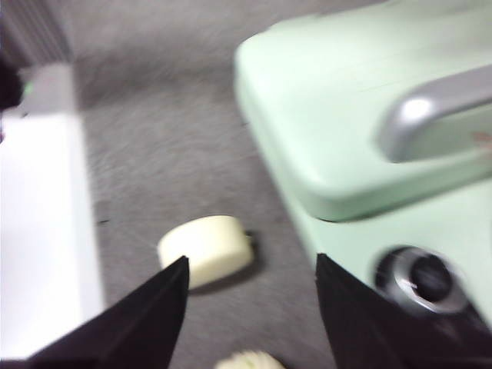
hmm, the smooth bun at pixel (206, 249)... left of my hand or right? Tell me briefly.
Left, I think.
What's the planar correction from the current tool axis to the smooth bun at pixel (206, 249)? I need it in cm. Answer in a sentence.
Move the gripper 3.1 centimetres to the left and 5.2 centimetres down.
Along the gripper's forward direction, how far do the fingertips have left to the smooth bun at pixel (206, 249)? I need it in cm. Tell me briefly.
Still 9.5 centimetres.
